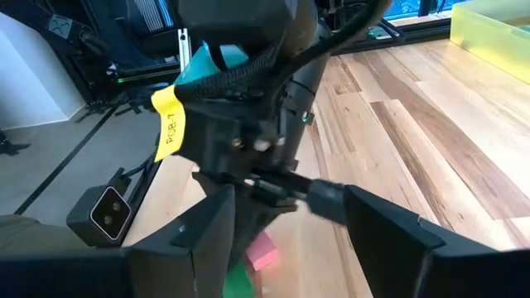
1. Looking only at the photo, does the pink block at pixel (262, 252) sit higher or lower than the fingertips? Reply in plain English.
The pink block at pixel (262, 252) is lower in the photo.
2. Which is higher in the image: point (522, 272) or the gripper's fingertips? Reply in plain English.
The gripper's fingertips are higher in the image.
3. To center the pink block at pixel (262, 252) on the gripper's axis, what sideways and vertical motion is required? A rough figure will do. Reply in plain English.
It needs 2cm to the left and 11cm down.
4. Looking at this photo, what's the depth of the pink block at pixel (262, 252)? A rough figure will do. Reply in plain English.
23cm.
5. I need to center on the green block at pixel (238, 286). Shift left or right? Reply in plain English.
Should be left.
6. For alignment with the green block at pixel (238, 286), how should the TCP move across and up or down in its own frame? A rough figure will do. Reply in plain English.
You'd move 4cm to the left and 12cm down.
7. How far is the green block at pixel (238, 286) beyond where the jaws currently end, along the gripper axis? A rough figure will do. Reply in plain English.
About 6cm.
